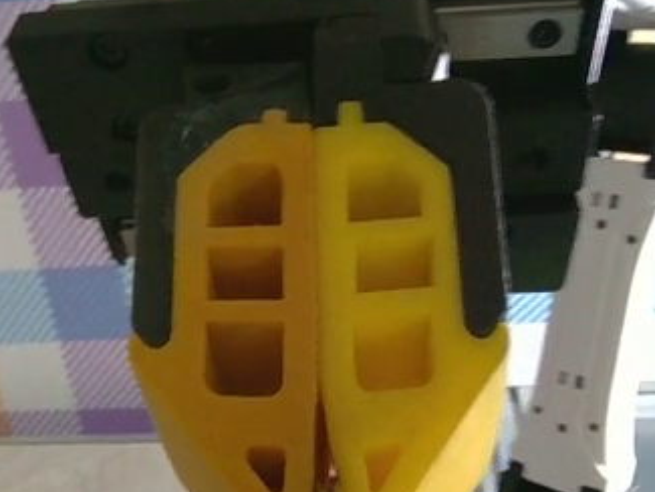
What's the distance from my viewpoint to the spot at pixel (x=371, y=468)?
97 mm
From the viewpoint of this shot, is the spot at pixel (x=456, y=170) under 47 mm away?
no
What distance is the spot at pixel (x=377, y=208) from the camera at?
118 mm
Along the viewing direction, how far away is the spot at pixel (x=297, y=299)?
105 mm
What distance separates the spot at pixel (x=297, y=376) from the camera?
100 mm
I need to know which of the spot at pixel (x=569, y=87) and the spot at pixel (x=265, y=466) is farther from the camera.
the spot at pixel (x=569, y=87)
How far would I have to move to get from the spot at pixel (x=456, y=170) to the spot at pixel (x=297, y=299) in a straight line?
29 mm
Work out how far the spot at pixel (x=297, y=376) is from the spot at pixel (x=569, y=87).
82 mm
